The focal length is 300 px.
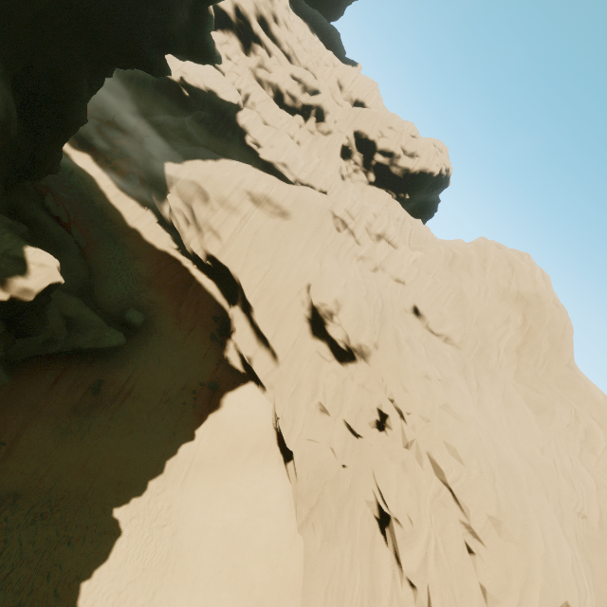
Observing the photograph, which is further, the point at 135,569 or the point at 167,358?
the point at 167,358

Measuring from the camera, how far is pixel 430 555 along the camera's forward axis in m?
15.2

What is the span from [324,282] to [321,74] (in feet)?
122

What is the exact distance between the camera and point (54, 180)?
2191 cm

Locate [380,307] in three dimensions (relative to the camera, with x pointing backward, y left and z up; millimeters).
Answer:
(-25000, -6367, -352)

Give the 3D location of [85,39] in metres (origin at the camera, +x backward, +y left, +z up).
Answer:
(-13.51, 9.69, 11.76)

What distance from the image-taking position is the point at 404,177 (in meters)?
41.4

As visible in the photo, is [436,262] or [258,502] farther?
[436,262]

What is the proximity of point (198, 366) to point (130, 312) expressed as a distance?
600 cm

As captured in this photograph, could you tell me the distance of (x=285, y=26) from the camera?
121 ft

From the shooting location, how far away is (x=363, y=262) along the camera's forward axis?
2875 cm

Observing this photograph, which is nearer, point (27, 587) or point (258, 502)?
point (27, 587)

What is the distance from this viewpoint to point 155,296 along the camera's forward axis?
23375mm

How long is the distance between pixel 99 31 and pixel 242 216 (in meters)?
14.4

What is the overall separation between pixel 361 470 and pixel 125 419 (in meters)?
14.3

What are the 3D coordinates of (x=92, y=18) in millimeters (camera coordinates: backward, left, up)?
(-12844, 8930, 12061)

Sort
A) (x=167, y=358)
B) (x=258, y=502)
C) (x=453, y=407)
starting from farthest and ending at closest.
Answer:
(x=167, y=358) → (x=453, y=407) → (x=258, y=502)

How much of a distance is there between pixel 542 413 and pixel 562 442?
1.91 meters

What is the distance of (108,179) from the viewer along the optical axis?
90.7 ft

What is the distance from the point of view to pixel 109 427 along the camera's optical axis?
54.7 ft

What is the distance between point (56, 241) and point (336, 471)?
21.6 meters

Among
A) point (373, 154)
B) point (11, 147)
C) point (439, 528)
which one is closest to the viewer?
point (11, 147)

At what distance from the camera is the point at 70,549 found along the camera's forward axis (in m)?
13.1
